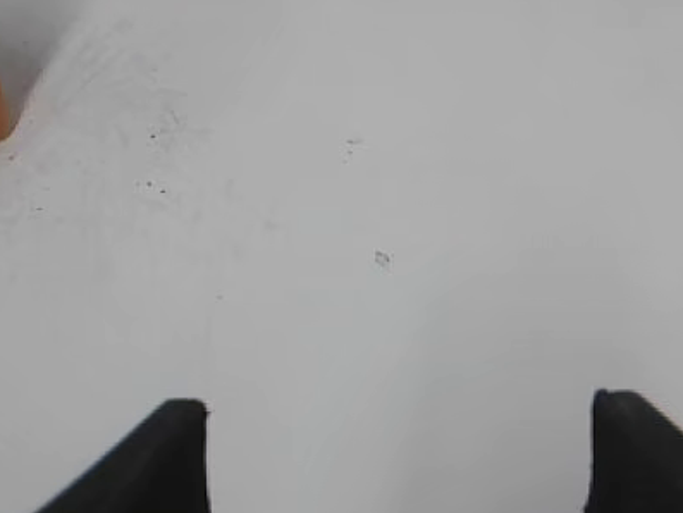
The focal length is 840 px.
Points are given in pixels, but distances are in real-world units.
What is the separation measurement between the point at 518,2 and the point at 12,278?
0.341 meters

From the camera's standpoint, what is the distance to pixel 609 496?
10.6 cm

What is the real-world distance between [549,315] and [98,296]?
0.700 feet

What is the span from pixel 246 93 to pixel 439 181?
0.130 meters

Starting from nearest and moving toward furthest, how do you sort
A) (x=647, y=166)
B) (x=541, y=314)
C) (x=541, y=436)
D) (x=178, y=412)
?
(x=178, y=412) → (x=541, y=436) → (x=541, y=314) → (x=647, y=166)

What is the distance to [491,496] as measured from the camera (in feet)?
1.106

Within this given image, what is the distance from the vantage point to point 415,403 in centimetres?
36.5

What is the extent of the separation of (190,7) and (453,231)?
24.4 centimetres

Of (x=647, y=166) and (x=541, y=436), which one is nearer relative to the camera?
(x=541, y=436)

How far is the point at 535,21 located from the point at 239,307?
0.890ft

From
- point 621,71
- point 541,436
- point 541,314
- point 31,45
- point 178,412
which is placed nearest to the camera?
point 178,412

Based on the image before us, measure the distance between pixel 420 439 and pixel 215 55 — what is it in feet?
0.918

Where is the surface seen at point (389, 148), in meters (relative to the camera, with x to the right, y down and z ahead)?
(0.026, -0.059, 0.463)

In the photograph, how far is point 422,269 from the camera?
1.347 feet

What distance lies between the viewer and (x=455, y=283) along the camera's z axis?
405 mm

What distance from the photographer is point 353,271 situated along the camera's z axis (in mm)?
412

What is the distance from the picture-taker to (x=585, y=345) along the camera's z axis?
0.379m

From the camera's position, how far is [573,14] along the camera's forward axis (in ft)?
1.737

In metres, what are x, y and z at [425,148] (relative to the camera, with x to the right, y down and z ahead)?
(0.046, -0.059, 0.462)

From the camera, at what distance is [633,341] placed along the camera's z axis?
37.8 cm

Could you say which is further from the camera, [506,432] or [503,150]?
[503,150]

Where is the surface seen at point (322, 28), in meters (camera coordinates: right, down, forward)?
(-0.011, -0.141, 0.532)

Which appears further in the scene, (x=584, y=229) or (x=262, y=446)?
(x=584, y=229)
